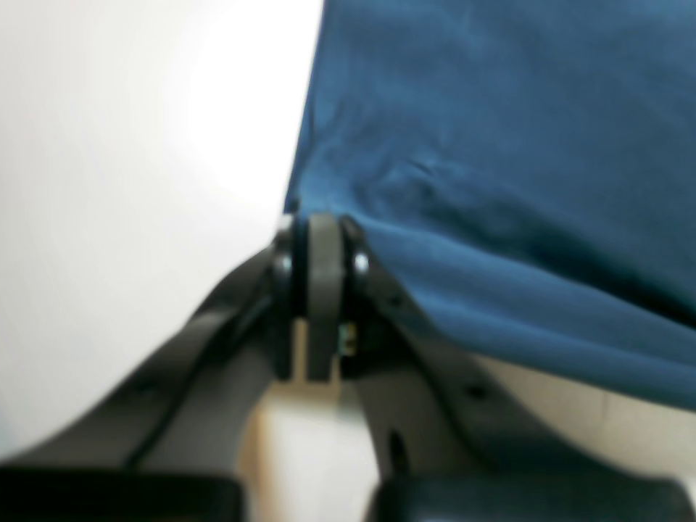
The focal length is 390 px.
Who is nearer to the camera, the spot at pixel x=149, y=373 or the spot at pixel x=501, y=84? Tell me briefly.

The spot at pixel x=149, y=373.

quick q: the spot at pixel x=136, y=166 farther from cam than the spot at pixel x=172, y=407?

Yes

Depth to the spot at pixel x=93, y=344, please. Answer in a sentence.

That's 18.1 centimeters.

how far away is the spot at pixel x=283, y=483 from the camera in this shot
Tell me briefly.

Close to 19.2 centimeters.

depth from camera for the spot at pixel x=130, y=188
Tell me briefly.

Approximately 18.9 centimeters.

